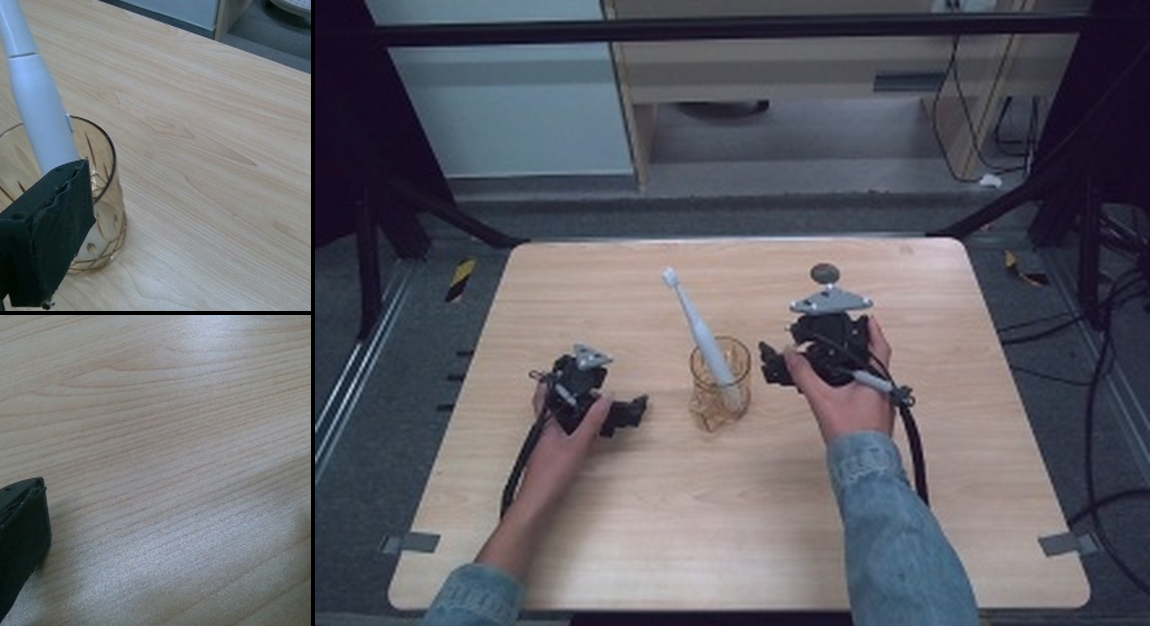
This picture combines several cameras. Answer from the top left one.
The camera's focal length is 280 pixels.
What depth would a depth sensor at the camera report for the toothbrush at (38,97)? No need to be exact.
~154 millimetres
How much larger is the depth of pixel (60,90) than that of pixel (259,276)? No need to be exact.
~132 millimetres
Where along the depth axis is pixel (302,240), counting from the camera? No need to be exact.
~233 millimetres
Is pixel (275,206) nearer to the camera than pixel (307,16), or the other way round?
Pixel (275,206)
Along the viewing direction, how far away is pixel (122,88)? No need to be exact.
~350 millimetres
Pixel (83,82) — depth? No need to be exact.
~358 millimetres
